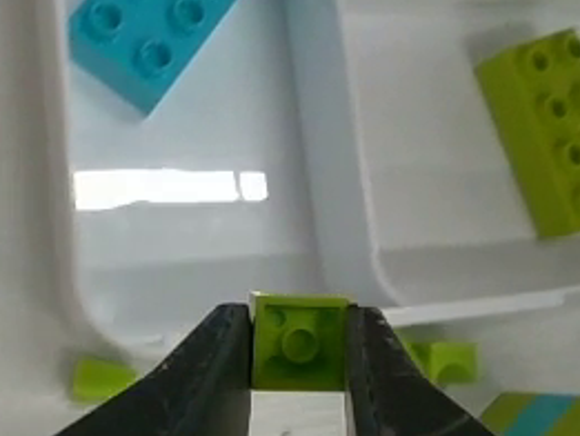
I want the one farther from the camera, point (101, 308) or point (478, 263).
point (478, 263)

I want the one farther from the camera, point (245, 285) or point (363, 417).
point (245, 285)

Looking at this photo, what's the depth of point (470, 388)? Report lengths in metres. No need to be exact.
0.28

In three-dimensional space, how far apart are point (172, 299) and point (363, 417)? Report lengths in metres. No need to be exact.
0.15

